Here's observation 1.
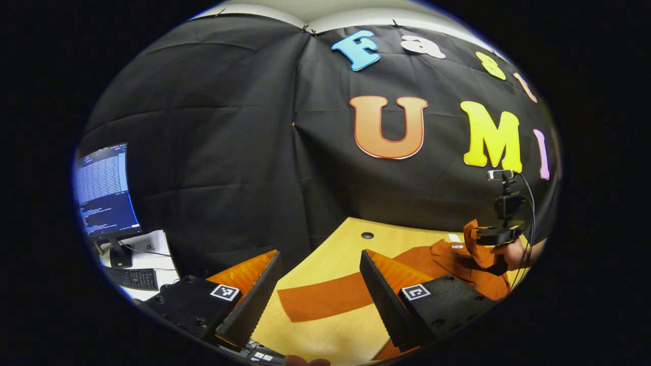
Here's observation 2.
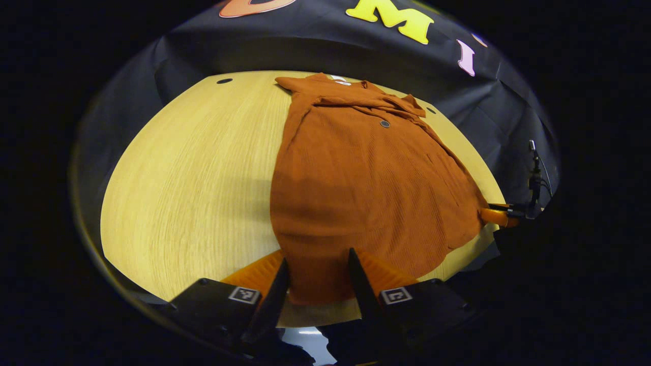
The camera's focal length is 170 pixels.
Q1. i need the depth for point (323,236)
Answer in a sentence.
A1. In camera coordinates, point (323,236) has a depth of 142 millimeters.

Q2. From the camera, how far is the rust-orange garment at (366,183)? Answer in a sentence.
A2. From the viewpoint of this photo, the rust-orange garment at (366,183) is 185 millimeters away.

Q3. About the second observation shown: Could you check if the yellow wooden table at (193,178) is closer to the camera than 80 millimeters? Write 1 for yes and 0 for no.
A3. 0

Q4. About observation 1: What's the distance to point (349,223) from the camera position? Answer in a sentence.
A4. The camera is separated from point (349,223) by 672 millimeters.

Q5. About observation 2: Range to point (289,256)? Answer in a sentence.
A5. The depth of point (289,256) is 126 millimeters.

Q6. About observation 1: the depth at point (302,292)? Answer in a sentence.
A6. The photo places point (302,292) at a depth of 301 millimeters.

